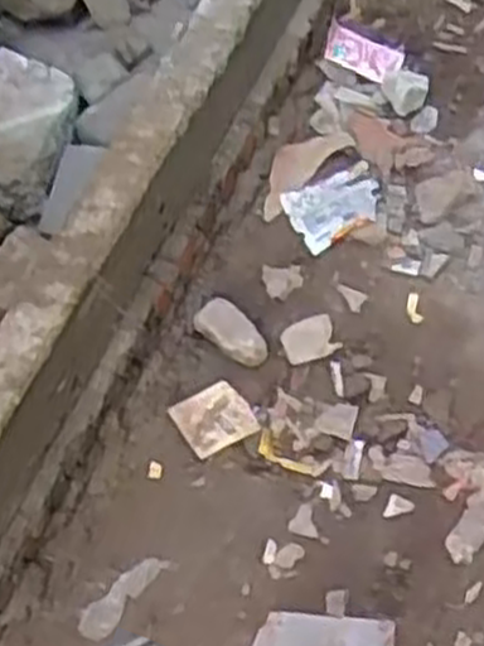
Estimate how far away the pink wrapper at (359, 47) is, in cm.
171.5
